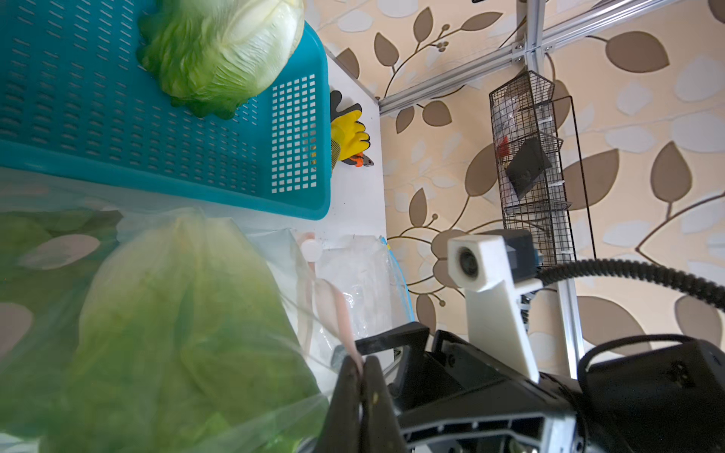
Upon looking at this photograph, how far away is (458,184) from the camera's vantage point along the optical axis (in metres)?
0.710

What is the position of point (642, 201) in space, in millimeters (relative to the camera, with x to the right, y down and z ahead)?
(572, -46, 512)

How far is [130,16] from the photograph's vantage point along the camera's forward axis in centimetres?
26.7

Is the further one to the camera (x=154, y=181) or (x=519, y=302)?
(x=154, y=181)

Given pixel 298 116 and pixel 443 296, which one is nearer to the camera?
pixel 298 116

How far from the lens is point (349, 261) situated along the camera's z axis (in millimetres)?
559

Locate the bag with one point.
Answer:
(176, 313)

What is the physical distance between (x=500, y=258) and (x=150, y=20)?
1.281 feet

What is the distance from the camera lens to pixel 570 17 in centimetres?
56.9

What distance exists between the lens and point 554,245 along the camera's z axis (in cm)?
55.4

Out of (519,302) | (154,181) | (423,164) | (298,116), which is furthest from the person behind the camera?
(423,164)

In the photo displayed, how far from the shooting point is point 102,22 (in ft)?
0.809

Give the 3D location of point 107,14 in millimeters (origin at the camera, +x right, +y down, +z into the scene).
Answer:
(-253, -197, 250)

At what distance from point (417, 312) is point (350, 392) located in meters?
0.723

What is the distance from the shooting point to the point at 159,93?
282mm

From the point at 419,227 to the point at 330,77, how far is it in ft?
1.462

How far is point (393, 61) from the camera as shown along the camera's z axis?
0.660m

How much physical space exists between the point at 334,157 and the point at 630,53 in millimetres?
663
